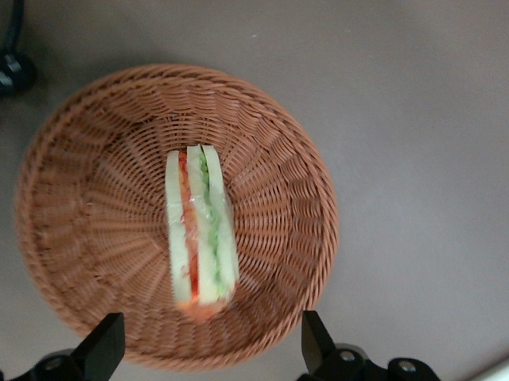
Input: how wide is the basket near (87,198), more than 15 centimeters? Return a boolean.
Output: true
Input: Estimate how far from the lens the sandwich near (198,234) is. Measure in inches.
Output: 8.7 inches
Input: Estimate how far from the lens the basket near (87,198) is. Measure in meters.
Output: 0.297 meters
